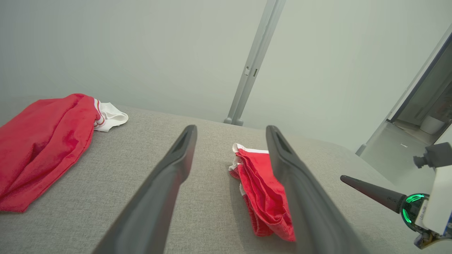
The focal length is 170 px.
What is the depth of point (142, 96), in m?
0.734
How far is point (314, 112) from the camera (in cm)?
96.1
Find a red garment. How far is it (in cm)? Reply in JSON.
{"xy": [264, 195], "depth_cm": 22.7}
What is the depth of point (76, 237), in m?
0.177
